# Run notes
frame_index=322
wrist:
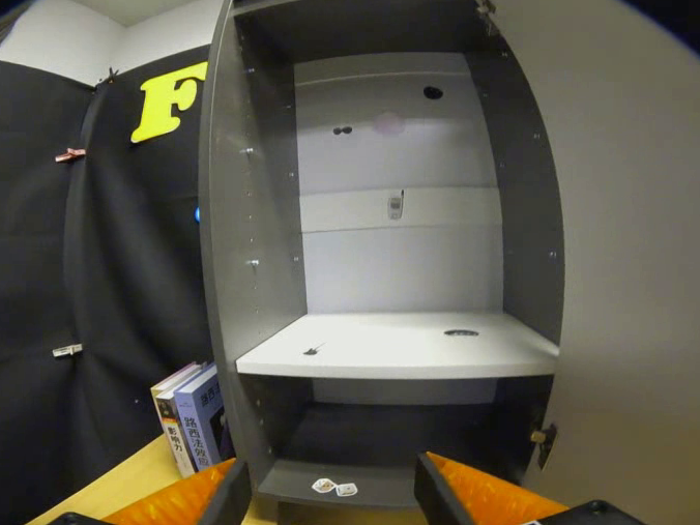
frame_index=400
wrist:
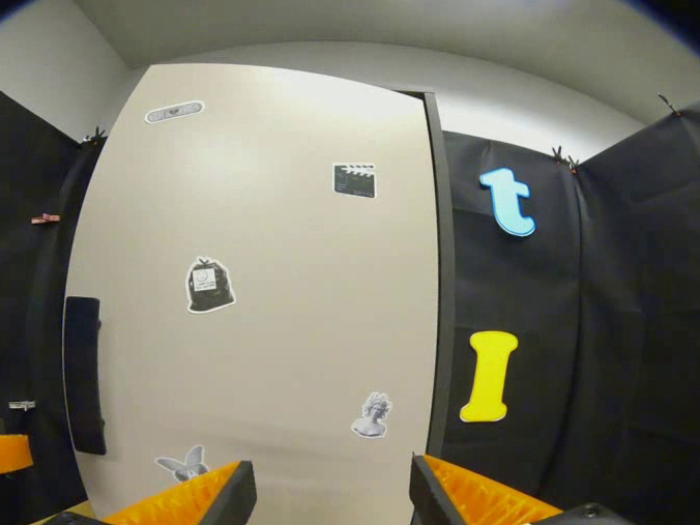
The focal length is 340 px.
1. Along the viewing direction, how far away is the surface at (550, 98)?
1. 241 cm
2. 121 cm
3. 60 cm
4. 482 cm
2
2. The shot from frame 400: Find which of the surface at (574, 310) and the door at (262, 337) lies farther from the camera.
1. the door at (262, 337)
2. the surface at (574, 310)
2
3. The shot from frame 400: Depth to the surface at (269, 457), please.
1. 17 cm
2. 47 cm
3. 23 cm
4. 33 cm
3
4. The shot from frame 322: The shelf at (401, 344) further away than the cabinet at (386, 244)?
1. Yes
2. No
2
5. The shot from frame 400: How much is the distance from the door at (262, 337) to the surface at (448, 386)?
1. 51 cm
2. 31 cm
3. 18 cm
3
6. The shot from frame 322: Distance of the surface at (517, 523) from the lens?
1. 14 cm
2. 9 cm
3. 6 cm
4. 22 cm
3
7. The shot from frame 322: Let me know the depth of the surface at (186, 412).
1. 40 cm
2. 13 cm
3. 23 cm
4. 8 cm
1
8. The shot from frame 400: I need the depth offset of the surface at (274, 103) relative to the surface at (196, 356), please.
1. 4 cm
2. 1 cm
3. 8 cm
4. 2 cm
3
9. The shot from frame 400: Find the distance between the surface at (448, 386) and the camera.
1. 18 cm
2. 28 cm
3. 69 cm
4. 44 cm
2
